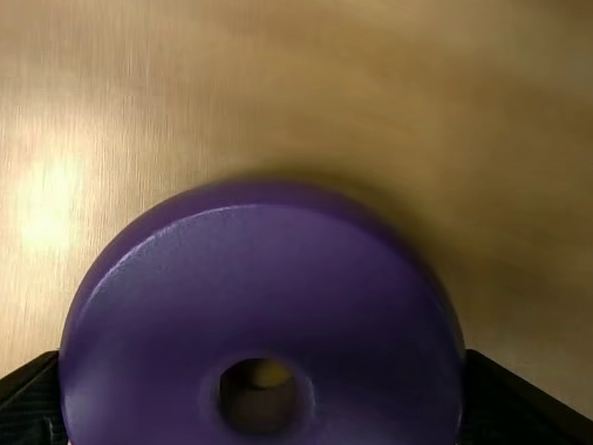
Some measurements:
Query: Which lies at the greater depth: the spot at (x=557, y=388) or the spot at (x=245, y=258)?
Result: the spot at (x=557, y=388)
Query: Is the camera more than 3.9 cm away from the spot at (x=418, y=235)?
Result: yes
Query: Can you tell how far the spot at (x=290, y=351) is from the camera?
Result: about 7.8 cm
